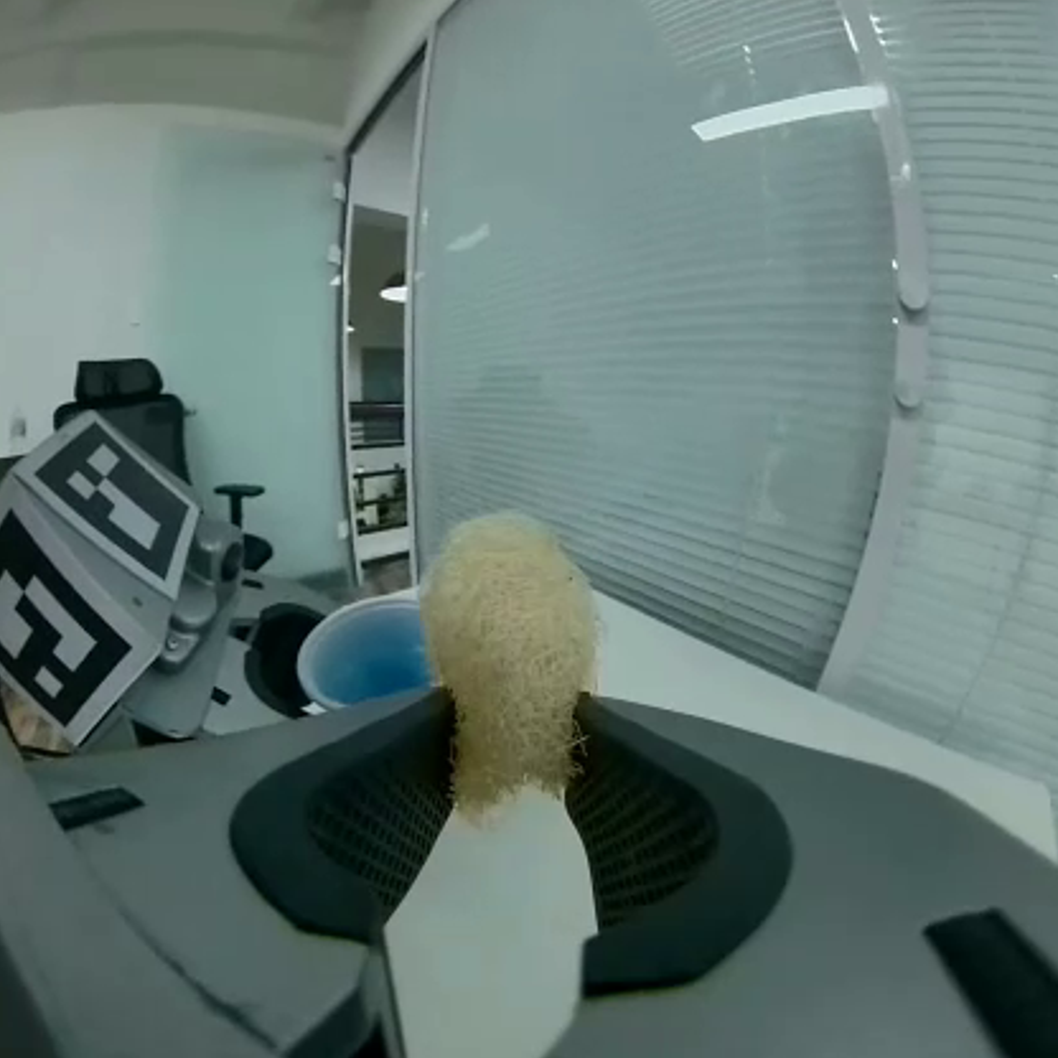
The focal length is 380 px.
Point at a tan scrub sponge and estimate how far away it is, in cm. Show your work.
Location: (509, 665)
Edges: (436, 673), (596, 643)
Span in pixels = sqrt((596 - 436)^2 + (673 - 643)^2) = 163 px
Real span: about 4.5 cm
Depth = focal length * real span / span in pixels = 380 * 4.5 / 163 = 10.5 cm
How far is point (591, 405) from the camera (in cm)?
59.1
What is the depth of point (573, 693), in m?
0.10
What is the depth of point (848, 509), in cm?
33.4
